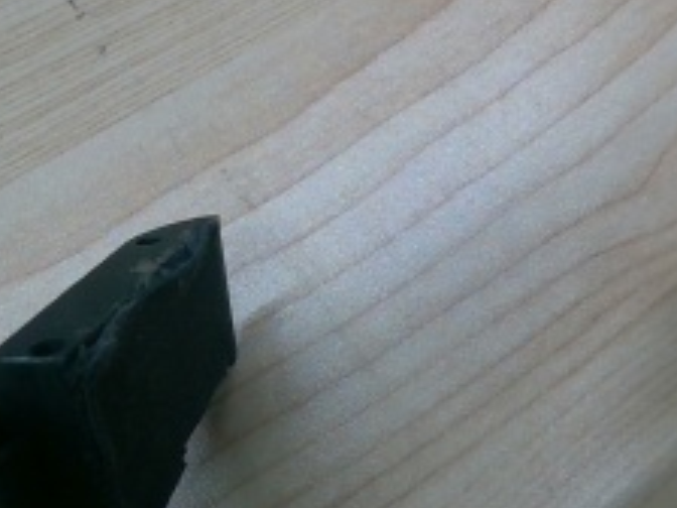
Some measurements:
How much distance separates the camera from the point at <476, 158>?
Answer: About 4.5 in.
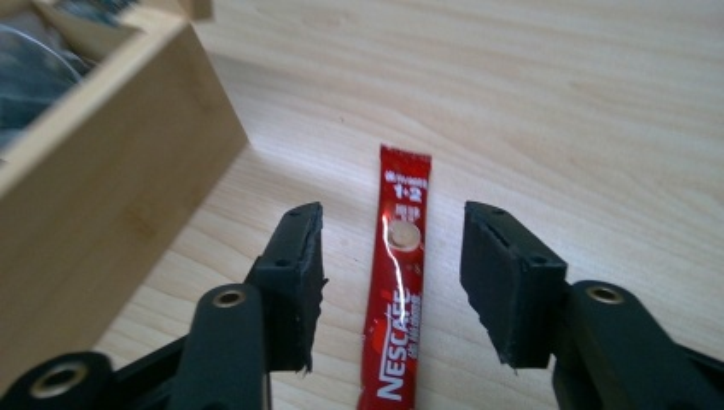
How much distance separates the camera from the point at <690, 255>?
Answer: About 6.3 in.
